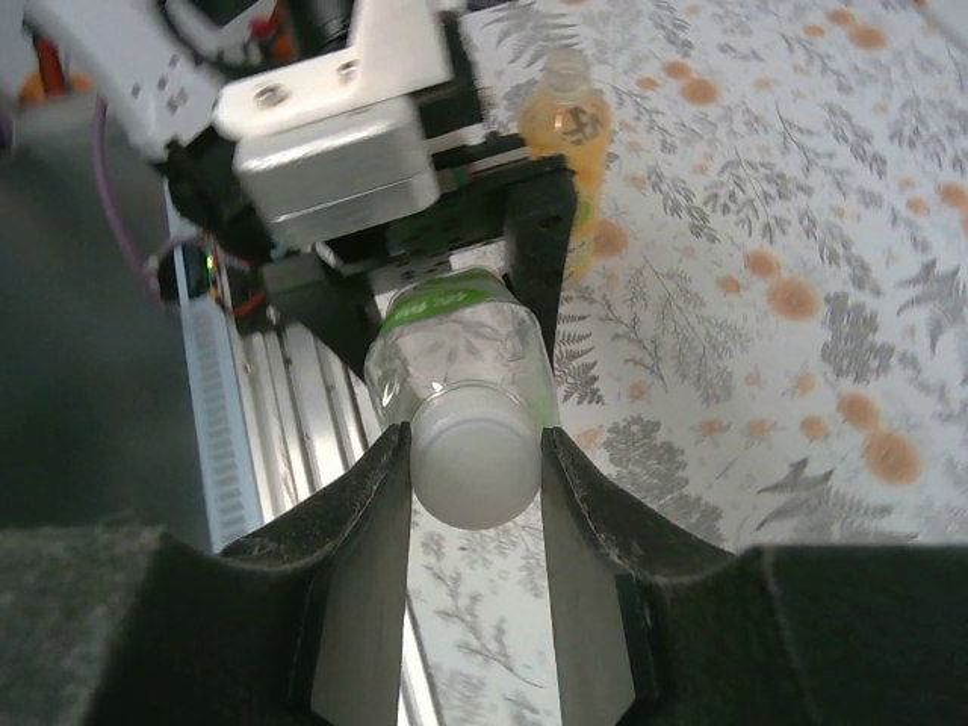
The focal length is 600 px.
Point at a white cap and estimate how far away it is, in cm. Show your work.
Position in the image: (475, 449)
Endpoints: (475, 384), (475, 528)
Apparent size = 528 - 384 = 144 px
Physical size: about 3.5 cm
Distance = focal length * physical size / apparent size = 600 * 3.5 / 144 = 14.6 cm
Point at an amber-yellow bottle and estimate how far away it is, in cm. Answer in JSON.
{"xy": [566, 117], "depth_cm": 36.9}
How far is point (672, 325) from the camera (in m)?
0.505
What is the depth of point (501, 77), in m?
0.655
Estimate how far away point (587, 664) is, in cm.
8.2
